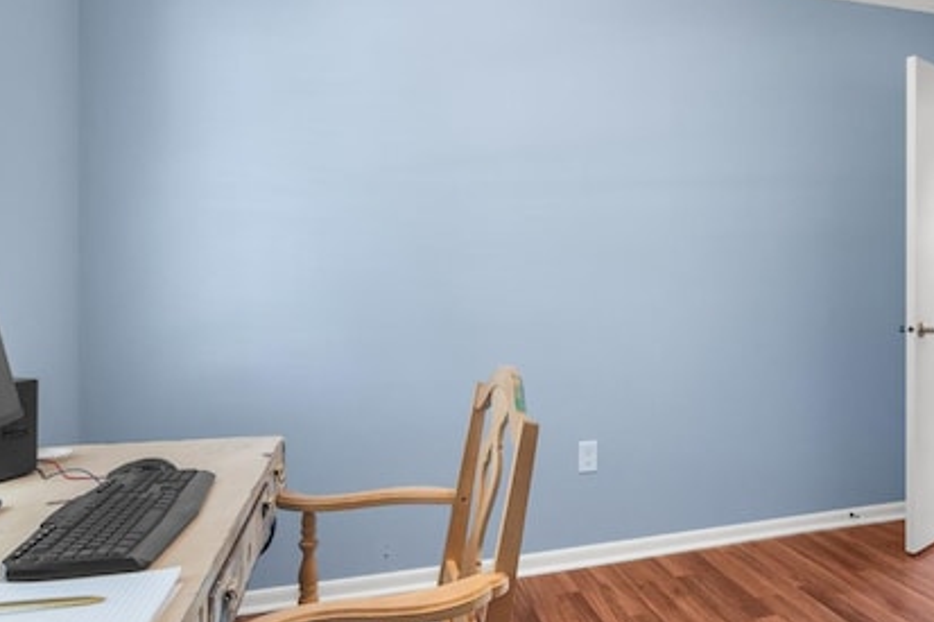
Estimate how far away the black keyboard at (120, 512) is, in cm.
99.4
